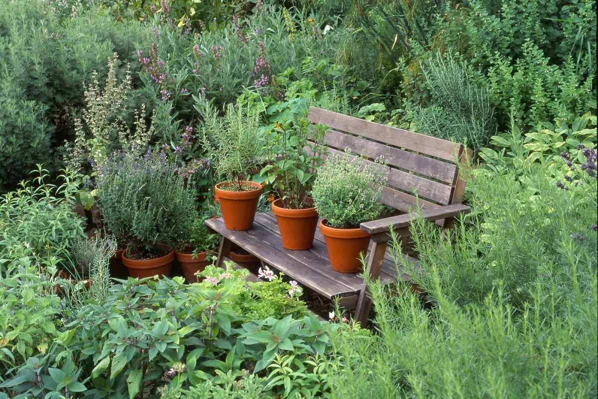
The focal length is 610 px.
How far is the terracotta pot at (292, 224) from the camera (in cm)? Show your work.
Endpoints: (274, 200), (309, 249)
True size ~ 35.7 cm
Size in pixels = sqrt((309 - 274)**2 + (249 - 200)**2) = 60 px
Depth = focal length * true size / size in pixels = 610 * 35.7 / 60 = 362.9 cm
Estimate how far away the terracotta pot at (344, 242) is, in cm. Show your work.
Endpoints: (321, 219), (358, 271)
True size ~ 34.6 cm
Size in pixels = sqrt((358 - 321)**2 + (271 - 219)**2) = 64 px
Depth = focal length * true size / size in pixels = 610 * 34.6 / 64 = 329.8 cm
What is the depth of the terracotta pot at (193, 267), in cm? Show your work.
Endpoints: (175, 258), (206, 258)
True size ~ 24.0 cm
Size in pixels = 206 - 175 = 31 px
Depth = focal length * true size / size in pixels = 610 * 24.0 / 31 = 472.3 cm
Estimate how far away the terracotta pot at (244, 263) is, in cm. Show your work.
Endpoints: (230, 251), (258, 269)
True size ~ 24.8 cm
Size in pixels = sqrt((258 - 230)**2 + (269 - 251)**2) = 33 px
Depth = focal length * true size / size in pixels = 610 * 24.8 / 33 = 458.4 cm
